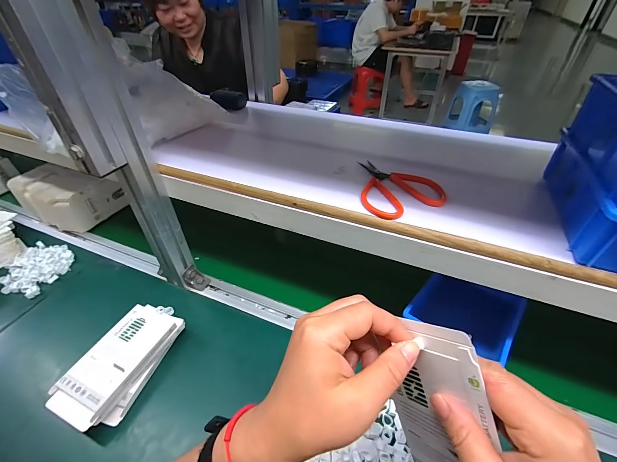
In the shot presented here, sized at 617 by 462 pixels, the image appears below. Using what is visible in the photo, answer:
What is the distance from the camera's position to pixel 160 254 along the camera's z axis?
496mm

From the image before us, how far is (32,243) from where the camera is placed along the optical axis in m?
0.614

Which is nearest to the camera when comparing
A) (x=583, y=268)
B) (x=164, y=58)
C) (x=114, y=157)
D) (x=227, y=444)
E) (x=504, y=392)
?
(x=504, y=392)

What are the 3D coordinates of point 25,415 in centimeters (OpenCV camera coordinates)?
(-37.7, 24.6, 39.7)

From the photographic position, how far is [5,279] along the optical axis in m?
0.545

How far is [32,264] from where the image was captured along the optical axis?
1.856 ft

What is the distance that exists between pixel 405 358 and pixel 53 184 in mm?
785

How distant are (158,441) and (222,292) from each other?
0.233m

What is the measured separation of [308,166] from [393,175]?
35.9 centimetres

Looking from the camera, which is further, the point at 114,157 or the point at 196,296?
the point at 196,296

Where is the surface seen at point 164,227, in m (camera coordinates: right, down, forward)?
(-0.226, -0.006, 0.468)

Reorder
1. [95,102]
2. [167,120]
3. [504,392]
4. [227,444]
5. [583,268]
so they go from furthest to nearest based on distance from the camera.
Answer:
[167,120] → [95,102] → [583,268] → [227,444] → [504,392]

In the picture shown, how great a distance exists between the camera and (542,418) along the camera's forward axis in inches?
6.29

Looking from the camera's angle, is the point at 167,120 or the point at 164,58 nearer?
the point at 167,120

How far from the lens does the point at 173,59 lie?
110.4 cm

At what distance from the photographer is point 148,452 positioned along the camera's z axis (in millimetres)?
356

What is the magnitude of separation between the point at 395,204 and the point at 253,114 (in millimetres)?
406

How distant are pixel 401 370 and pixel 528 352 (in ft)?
1.524

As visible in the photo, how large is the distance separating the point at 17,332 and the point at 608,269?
78.1cm

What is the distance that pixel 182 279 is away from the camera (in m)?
0.531

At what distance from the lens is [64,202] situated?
62.5 centimetres

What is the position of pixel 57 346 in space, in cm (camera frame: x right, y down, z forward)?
(-38.9, 17.9, 46.2)

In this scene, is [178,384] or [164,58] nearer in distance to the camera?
[178,384]
